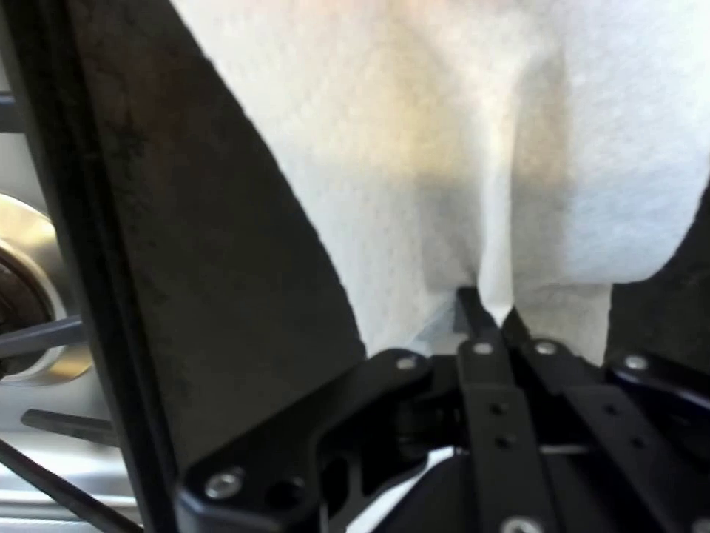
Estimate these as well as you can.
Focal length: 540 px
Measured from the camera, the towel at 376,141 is 14.2 cm away.
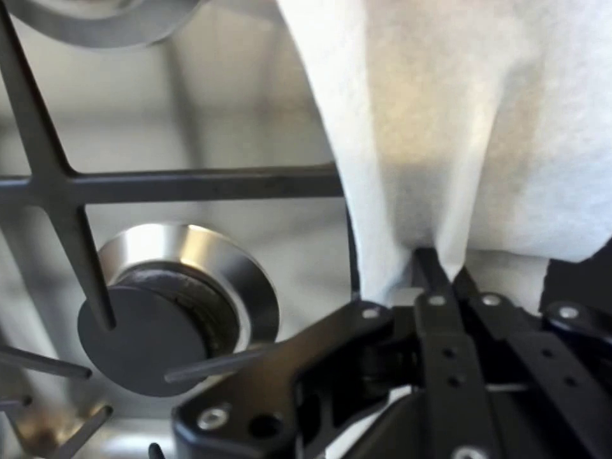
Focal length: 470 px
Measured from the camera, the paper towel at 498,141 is 13.9 cm away.
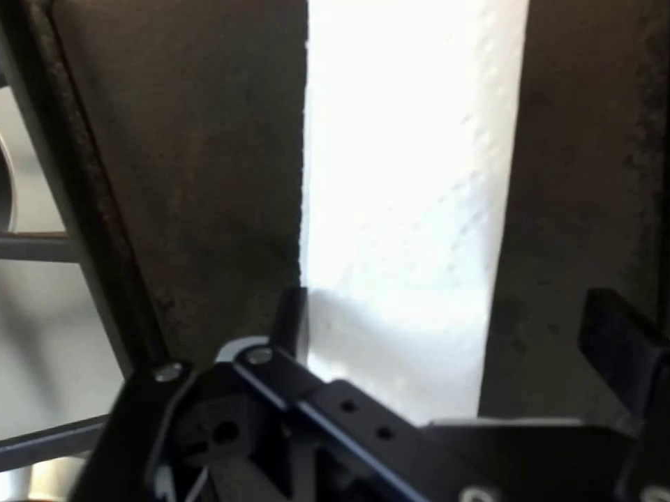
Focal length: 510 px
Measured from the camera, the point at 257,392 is 10.5 cm away.
